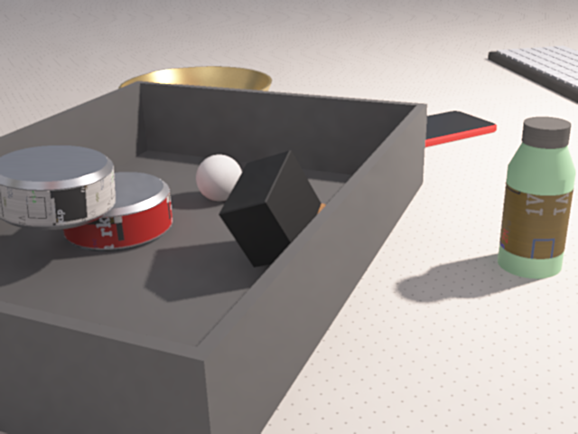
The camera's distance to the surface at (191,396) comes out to 12 in.
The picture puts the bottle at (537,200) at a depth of 18 in.
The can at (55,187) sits 18 in from the camera.
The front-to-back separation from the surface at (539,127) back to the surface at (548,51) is 25 in.
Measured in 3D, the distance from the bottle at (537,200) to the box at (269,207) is 7 in.
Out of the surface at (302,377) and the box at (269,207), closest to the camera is the surface at (302,377).
